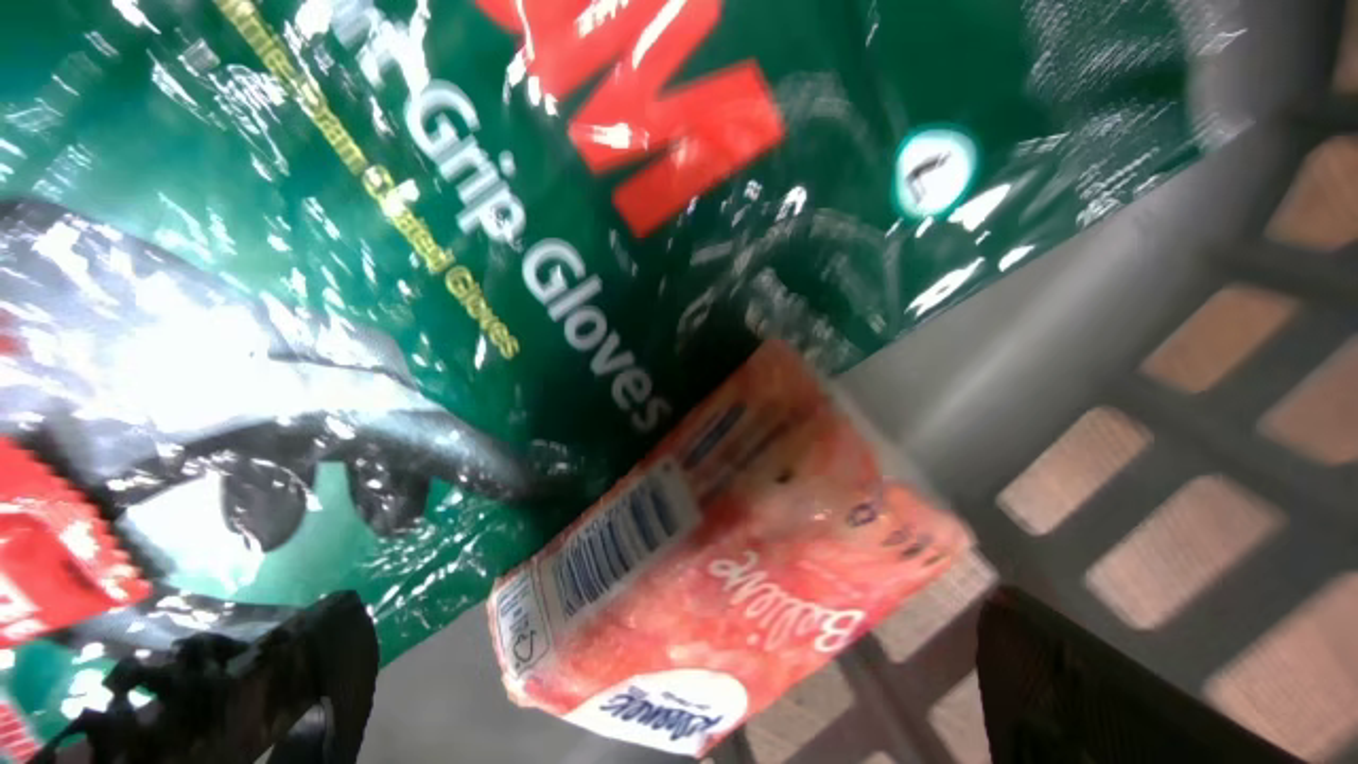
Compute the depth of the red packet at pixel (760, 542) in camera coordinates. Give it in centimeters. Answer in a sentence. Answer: The red packet at pixel (760, 542) has a depth from the camera of 10.2 cm.
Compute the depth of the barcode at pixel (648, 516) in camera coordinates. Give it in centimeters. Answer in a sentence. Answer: The barcode at pixel (648, 516) has a depth from the camera of 11.1 cm.
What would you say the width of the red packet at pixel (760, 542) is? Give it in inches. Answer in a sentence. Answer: In reality, the red packet at pixel (760, 542) is 1.7 in wide.
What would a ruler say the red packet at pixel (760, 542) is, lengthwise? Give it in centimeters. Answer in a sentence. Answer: The longest measurement of the red packet at pixel (760, 542) is around 6.5 cm.
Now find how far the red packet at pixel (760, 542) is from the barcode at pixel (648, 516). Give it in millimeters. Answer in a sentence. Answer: Measured in 3D, the distance from the barcode at pixel (648, 516) to the red packet at pixel (760, 542) is 19 mm.
